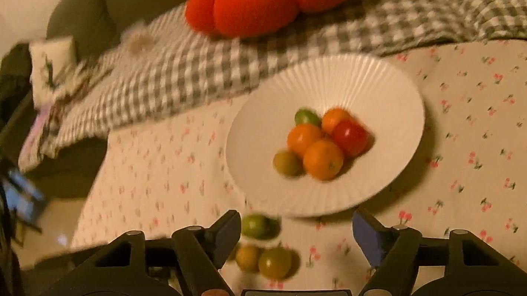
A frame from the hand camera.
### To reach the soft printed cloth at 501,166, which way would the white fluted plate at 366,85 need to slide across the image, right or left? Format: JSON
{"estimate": "right"}

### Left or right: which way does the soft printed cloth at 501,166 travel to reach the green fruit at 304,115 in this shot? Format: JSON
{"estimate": "left"}

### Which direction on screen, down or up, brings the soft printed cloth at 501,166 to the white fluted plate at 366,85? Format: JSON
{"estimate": "up"}

